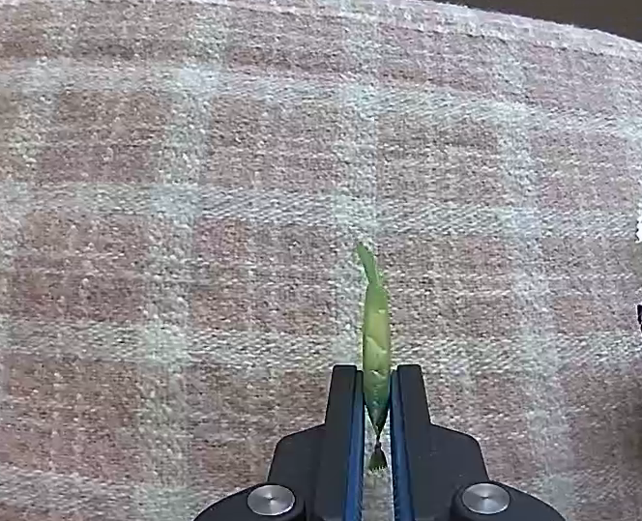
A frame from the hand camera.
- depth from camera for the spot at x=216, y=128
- about 163 millimeters
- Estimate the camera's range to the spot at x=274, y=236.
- about 154 millimeters
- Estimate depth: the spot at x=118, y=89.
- about 163 millimeters
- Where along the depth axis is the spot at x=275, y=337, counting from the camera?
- about 145 millimeters
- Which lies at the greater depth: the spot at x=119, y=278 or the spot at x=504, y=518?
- the spot at x=119, y=278
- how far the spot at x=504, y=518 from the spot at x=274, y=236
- about 98 millimeters
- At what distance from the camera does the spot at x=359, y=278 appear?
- about 153 millimeters
